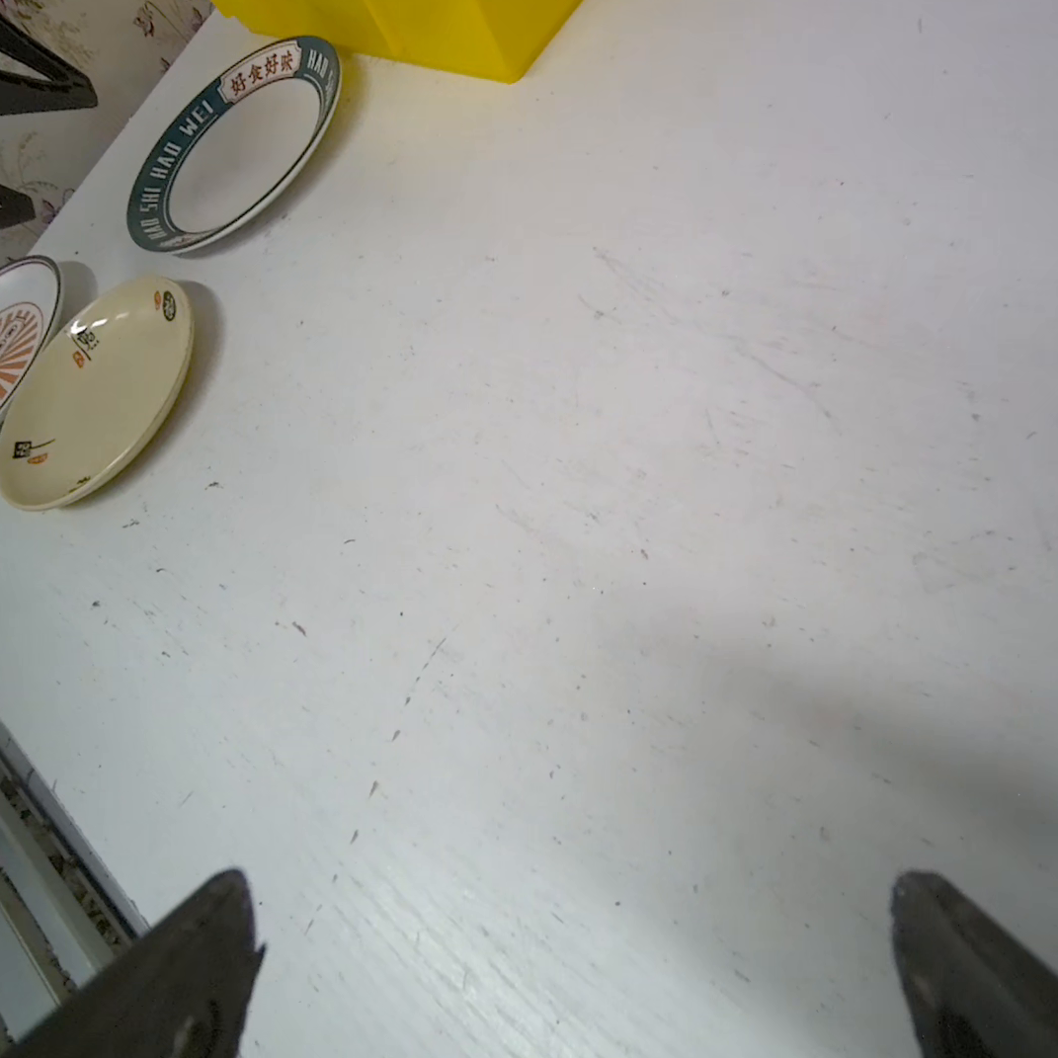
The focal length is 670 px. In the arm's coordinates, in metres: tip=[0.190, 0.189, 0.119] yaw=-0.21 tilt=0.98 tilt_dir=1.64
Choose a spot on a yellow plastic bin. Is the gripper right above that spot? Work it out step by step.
Yellow plastic bin: at (459, 6)
Spot straight below the gripper: (712, 890)
Offset right in the image ≈ -0.083 m
Offset up in the image ≈ 0.383 m
Image right, in the arm's axes = (cos(yaw), sin(yaw)) = (cos(-0.21), sin(-0.21)) = (0.978, -0.208)
Image up, in the arm's axes = (-sin(yaw), cos(yaw)) = (0.208, 0.978)
Move = offset right × image right + offset up × image up = -0.083 × (0.978, -0.208) + 0.383 × (0.208, 0.978) = (-0.002, 0.392) m
Target = tip + move = (0.190, 0.189) + (-0.002, 0.392) = (0.188, 0.581) m
Length of the move = √((-0.002)² + 0.392²) = 0.392 m
Lined up (within 0.02 m)? 0.392 ≥ 0.02, so no
